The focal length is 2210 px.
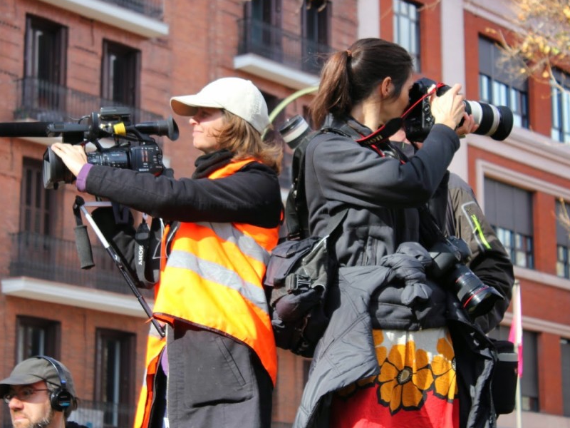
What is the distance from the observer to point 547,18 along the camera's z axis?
4168 cm

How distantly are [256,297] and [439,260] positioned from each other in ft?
2.43

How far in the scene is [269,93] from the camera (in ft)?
162

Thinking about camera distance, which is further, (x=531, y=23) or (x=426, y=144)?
(x=531, y=23)

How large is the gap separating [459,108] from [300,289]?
1.12 m

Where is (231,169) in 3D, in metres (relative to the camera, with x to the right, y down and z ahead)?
(-0.20, -0.17, 8.32)

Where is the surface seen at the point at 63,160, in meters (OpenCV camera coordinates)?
(-0.83, -0.20, 8.26)

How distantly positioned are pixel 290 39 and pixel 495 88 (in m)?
9.55

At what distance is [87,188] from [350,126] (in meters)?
0.98

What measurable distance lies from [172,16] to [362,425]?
4071 cm

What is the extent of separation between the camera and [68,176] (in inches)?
330

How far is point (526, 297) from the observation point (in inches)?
2229

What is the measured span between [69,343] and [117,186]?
34.5m

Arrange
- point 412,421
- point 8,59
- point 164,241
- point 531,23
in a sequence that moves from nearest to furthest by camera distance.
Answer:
1. point 412,421
2. point 164,241
3. point 8,59
4. point 531,23

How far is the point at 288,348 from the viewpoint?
7584mm

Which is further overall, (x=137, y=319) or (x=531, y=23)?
(x=531, y=23)

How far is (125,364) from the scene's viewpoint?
145ft

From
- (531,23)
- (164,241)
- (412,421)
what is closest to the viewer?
(412,421)

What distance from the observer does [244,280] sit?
7.85 m

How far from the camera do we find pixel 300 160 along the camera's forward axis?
7710mm

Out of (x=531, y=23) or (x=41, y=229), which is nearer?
(x=41, y=229)

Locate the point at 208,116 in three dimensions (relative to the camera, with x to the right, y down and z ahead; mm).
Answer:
(-296, -376, 8532)

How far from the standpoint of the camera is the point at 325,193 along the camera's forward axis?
24.4 ft
